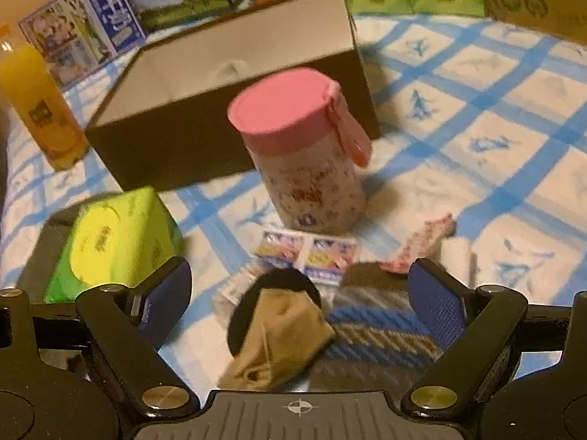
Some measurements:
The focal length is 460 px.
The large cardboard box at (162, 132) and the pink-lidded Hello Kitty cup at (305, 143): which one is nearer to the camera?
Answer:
the pink-lidded Hello Kitty cup
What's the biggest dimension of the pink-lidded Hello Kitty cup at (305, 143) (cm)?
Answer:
15.8 centimeters
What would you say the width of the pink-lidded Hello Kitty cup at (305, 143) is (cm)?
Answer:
9.6 centimeters
